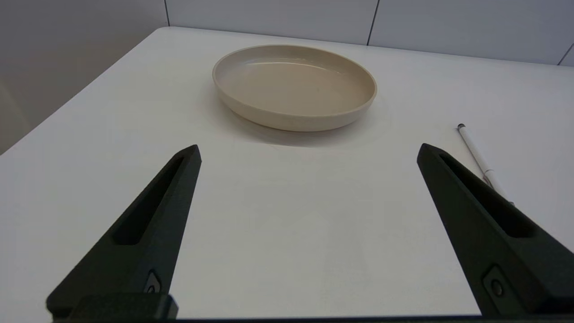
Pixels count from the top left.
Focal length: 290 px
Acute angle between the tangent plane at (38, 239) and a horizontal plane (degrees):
0
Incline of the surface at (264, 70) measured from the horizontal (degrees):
7
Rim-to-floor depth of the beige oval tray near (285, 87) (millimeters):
29
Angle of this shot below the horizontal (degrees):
40
